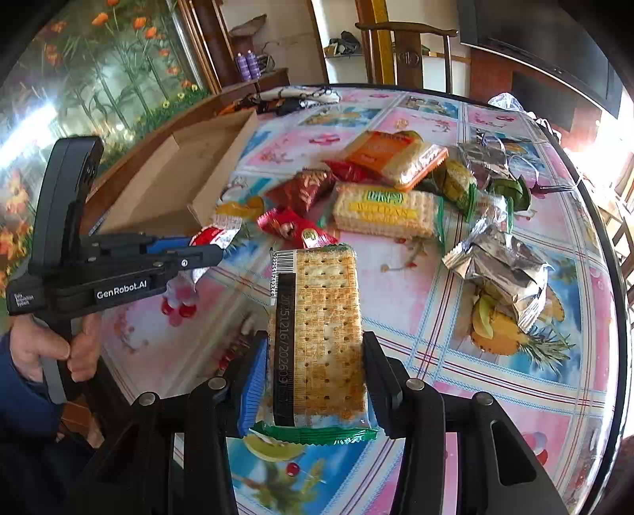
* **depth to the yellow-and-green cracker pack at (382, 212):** 188 millimeters
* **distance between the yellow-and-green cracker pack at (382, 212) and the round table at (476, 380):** 145 millimeters
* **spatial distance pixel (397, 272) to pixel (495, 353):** 96 millimeters
